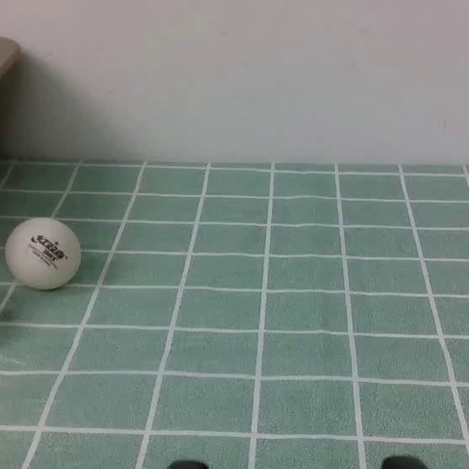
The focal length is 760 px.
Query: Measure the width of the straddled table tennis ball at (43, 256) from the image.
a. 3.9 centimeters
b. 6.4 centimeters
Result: a
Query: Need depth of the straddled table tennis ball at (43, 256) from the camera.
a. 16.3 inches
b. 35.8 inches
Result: a
